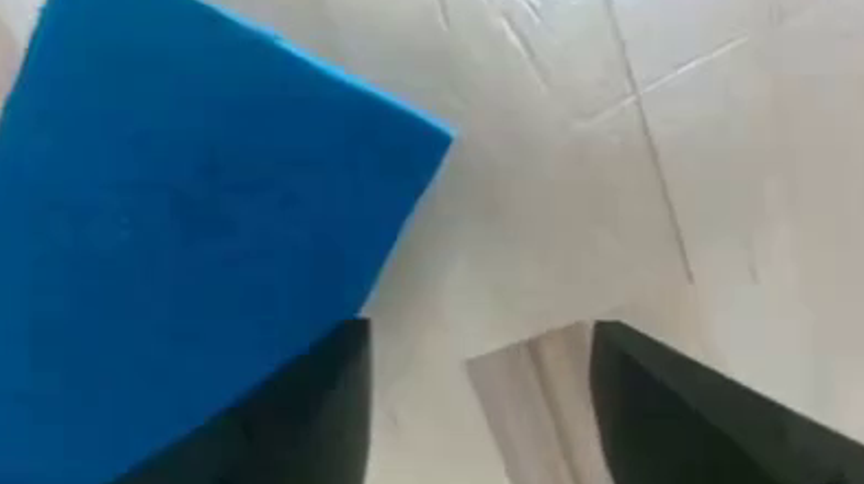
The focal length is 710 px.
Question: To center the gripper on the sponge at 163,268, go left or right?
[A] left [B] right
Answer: A

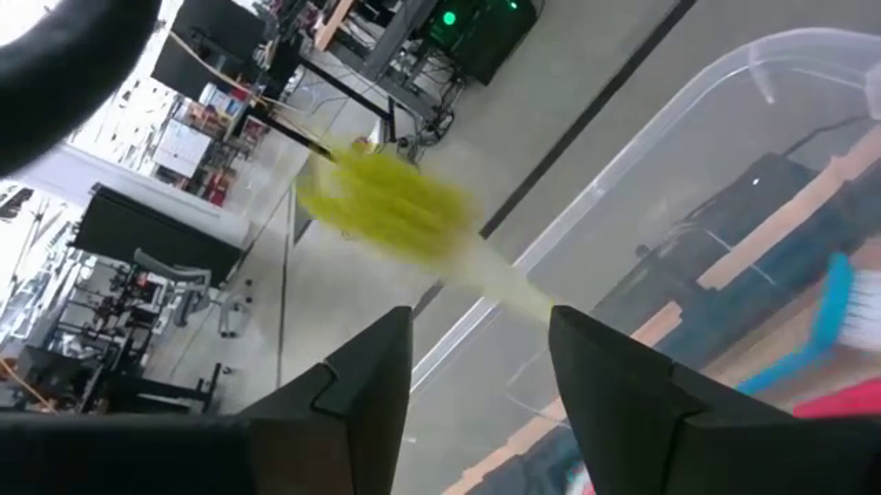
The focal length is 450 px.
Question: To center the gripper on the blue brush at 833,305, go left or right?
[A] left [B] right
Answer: B

